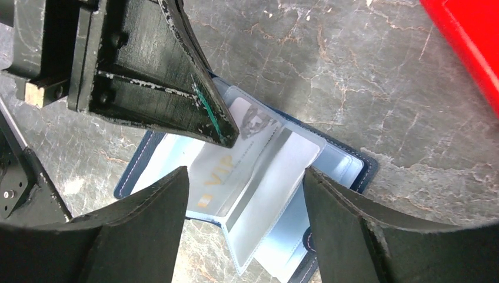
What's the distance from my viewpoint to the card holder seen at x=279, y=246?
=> Roughly 177 millimetres.
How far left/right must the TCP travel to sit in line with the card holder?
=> 24 millimetres to the right.
